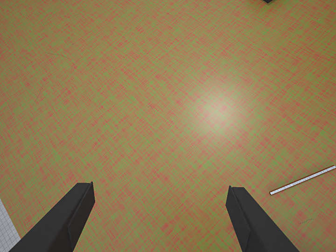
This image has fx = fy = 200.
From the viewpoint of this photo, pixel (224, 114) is 18.3 centimeters away.
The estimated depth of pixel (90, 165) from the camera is 18.7 centimeters.
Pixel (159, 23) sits 23.0 centimeters from the camera.
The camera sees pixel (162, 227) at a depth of 16.1 centimeters.
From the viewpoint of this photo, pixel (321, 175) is 15.5 centimeters away.
